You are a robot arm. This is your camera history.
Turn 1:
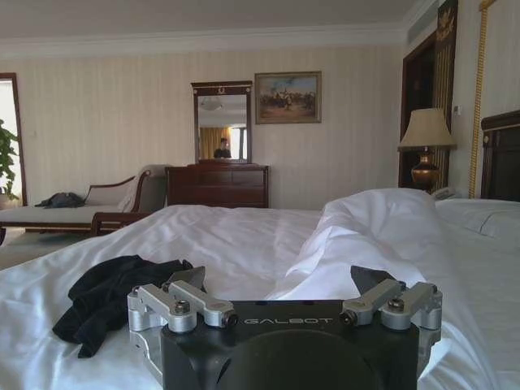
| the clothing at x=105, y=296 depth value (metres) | 0.60 |
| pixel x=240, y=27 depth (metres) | 3.68 |
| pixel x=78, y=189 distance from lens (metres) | 4.13 |
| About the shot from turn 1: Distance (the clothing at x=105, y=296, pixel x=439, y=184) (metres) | 2.77 |
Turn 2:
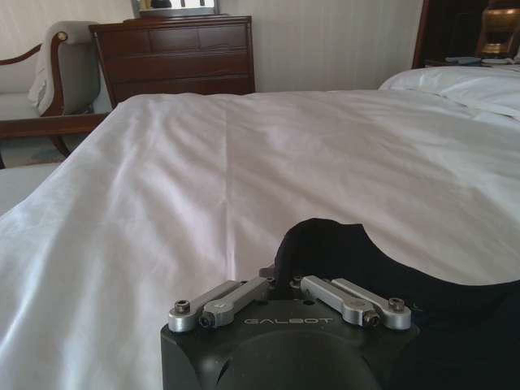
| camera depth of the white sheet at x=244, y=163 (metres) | 0.58 |
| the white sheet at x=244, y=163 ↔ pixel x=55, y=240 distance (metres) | 0.32 |
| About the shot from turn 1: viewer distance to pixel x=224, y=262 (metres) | 0.96 |
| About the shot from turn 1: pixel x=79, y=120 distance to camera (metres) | 4.04 |
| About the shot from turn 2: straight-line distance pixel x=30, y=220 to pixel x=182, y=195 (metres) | 0.22 |
